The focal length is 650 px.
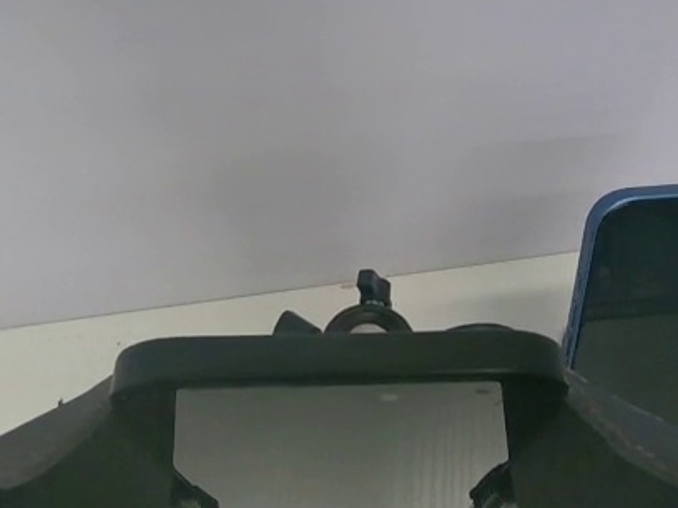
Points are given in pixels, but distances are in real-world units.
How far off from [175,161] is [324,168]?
0.067 meters

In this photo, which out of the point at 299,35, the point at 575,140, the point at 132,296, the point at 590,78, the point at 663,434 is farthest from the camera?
the point at 132,296

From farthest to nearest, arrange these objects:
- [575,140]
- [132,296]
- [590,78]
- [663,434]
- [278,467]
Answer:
[132,296] > [575,140] > [590,78] > [278,467] > [663,434]

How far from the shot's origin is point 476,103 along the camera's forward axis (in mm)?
281

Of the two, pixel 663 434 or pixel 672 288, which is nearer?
pixel 663 434

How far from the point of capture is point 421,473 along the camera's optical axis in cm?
14.8

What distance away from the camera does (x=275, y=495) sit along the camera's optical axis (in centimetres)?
16.0

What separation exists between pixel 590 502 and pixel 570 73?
0.733 feet

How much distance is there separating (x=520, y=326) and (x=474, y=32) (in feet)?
0.594

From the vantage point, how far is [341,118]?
0.278m

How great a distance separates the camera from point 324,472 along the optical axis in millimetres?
146

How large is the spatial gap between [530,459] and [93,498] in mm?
77

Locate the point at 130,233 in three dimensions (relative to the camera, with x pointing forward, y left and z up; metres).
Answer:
(0.322, 0.103, 0.010)

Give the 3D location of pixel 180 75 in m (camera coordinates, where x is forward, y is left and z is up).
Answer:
(0.251, 0.061, 0.068)

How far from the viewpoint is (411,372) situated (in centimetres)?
10.5

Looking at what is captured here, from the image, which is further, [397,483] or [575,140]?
[575,140]

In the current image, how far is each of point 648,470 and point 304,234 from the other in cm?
27.7

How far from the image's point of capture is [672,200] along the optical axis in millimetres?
203

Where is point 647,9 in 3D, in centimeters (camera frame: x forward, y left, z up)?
(25.3, -12.0, 9.6)

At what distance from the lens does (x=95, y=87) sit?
25.1 cm

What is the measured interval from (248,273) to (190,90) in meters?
0.134

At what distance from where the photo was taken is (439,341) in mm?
108

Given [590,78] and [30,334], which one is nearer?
[590,78]
